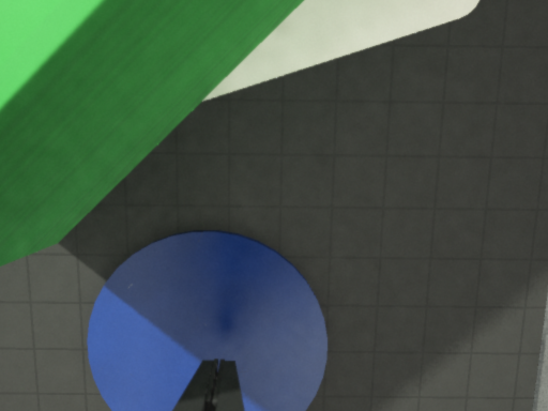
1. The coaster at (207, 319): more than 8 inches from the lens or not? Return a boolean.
False
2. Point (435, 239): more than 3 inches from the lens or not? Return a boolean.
True
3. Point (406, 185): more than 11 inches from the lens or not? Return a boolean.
False
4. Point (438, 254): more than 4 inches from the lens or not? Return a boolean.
True
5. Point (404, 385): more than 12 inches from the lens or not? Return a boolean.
False
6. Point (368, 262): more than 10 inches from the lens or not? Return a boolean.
False
